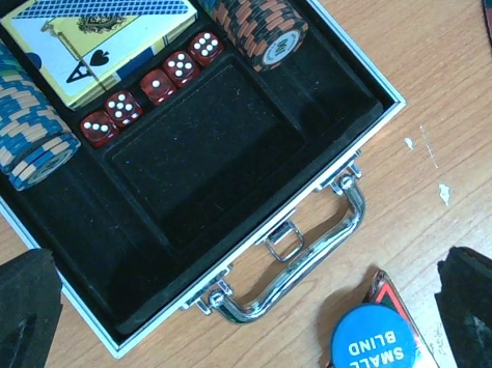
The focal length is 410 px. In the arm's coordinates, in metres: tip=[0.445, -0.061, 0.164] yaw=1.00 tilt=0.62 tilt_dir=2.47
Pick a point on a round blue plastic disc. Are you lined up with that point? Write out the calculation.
Round blue plastic disc: at (373, 337)
Spot straight below the gripper: (231, 234)
Error right in the picture ~ 0.081 m
Error up in the picture ~ -0.060 m
Picture right, in the arm's axes = (cos(yaw), sin(yaw)) = (cos(1.00), sin(1.00)) = (0.540, 0.841)
Picture up, in the arm's axes = (-sin(yaw), cos(yaw)) = (-0.841, 0.540)
Move = error right * picture right + error up * picture up = 0.081 * (0.540, 0.841) + (-0.060) * (-0.841, 0.540) = (0.094, 0.036) m
Target = tip + move = (0.445, -0.061) + (0.094, 0.036) = (0.539, -0.025) m
Length of the move = sqrt(0.094**2 + 0.036**2) = 0.101 m
Lined up (within 0.02 m)? 0.101 >= 0.02, so no
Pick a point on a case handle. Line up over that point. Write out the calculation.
Case handle: at (239, 313)
Spot straight below the gripper: (231, 234)
Error right in the picture ~ 0.006 m
Error up in the picture ~ -0.044 m
Picture right, in the arm's axes = (cos(yaw), sin(yaw)) = (cos(1.00), sin(1.00)) = (0.540, 0.841)
Picture up, in the arm's axes = (-sin(yaw), cos(yaw)) = (-0.841, 0.540)
Move = error right * picture right + error up * picture up = 0.006 * (0.540, 0.841) + (-0.044) * (-0.841, 0.540) = (0.040, -0.019) m
Target = tip + move = (0.445, -0.061) + (0.040, -0.019) = (0.485, -0.080) m
Length of the move = sqrt(0.040**2 + (-0.019)**2) = 0.044 m
Lined up before moving (within 0.02 m)? 0.044 >= 0.02, so no
